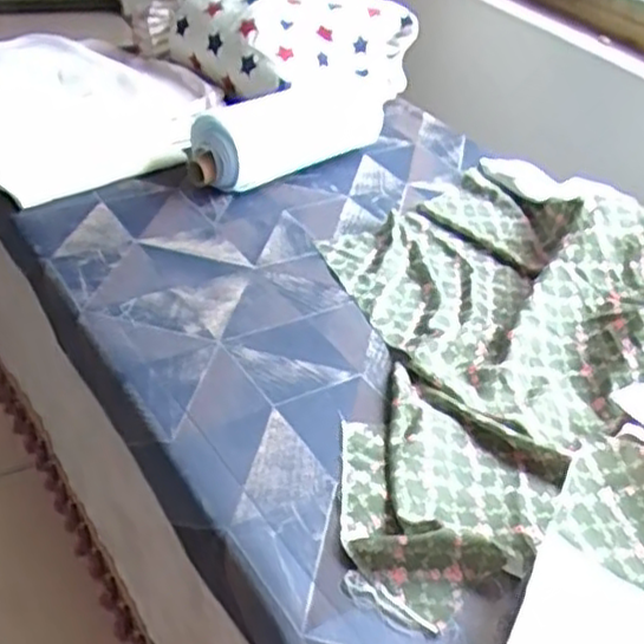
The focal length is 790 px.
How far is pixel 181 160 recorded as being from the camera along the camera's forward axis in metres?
1.322

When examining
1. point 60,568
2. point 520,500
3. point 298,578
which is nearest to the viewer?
point 298,578

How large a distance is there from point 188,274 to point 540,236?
546 millimetres

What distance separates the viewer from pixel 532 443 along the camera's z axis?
86.0 centimetres

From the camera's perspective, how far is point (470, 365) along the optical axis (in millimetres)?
984

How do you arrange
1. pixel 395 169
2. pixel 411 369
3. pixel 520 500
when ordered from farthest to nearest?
pixel 395 169 > pixel 411 369 > pixel 520 500

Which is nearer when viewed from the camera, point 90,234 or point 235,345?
point 235,345

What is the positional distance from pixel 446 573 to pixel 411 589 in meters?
0.035

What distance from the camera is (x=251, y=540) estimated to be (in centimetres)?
74.9

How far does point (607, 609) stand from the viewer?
66.6 cm

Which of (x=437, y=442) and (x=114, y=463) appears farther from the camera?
(x=114, y=463)

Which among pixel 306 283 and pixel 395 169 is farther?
pixel 395 169

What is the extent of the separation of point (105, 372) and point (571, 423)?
54.3cm

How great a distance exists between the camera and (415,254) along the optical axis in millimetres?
1157

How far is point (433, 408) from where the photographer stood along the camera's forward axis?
0.909 metres

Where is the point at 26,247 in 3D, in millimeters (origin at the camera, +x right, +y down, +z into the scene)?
(-416, -105, 1104)

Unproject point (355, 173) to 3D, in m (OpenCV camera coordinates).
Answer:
(0.057, -0.257, 1.360)

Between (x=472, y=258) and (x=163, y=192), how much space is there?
1.628ft

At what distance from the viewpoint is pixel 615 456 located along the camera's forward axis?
775mm

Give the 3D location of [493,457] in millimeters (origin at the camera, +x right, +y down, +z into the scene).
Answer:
(187, 148, 870)

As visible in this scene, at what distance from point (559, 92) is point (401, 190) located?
0.596 m

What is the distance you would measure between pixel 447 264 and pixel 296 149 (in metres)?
0.473

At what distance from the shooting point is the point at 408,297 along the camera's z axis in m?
1.089
